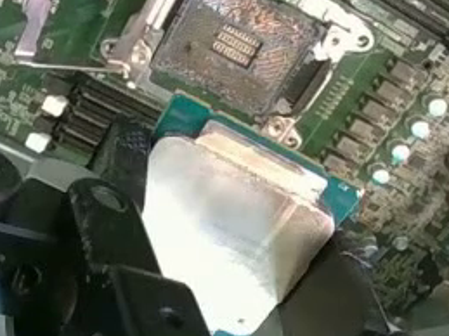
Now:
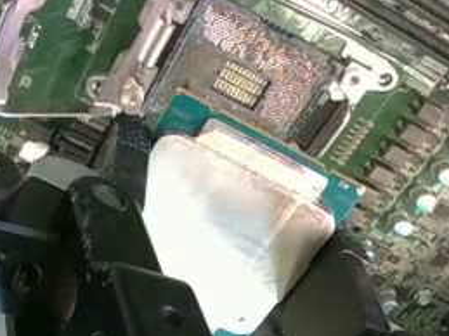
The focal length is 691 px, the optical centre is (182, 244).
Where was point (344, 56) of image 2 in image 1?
[326, 20]
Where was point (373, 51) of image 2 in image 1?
[351, 15]
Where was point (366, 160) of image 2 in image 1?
[347, 114]
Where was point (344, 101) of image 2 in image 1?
[326, 60]
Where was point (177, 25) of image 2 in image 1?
out of view
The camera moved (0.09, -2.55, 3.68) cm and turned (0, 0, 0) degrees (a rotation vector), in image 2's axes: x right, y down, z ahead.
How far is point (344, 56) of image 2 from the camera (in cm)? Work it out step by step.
Match in image 1: (326, 20)
Lens distortion: small
Corrected for the turn = (326, 20) rotated by (0, 0, 0) degrees = (326, 20)
Shift in y = 20 - 56 = -36 px
Pixels from centre = 20 - 244 = -224 px
Depth = (focal length * move down - pixels from centre * move ahead) / shift = (691 * (-2.55) - (-224) * 3.68) / (-36) = (-1762.05 - (-824.32)) / (-36) = -937.73 / (-36) = 26.0 cm
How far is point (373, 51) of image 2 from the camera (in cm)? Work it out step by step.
Match in image 1: (351, 15)
Lens distortion: small
Corrected for the turn = (351, 15) rotated by (0, 0, 0) degrees = (351, 15)
Shift in y = 15 - 51 = -36 px
Pixels from centre = 15 - 244 = -229 px
Depth = (focal length * move down - pixels from centre * move ahead) / shift = (691 * (-2.55) - (-229) * 3.68) / (-36) = (-1762.05 - (-842.72)) / (-36) = -919.33 / (-36) = 25.5 cm
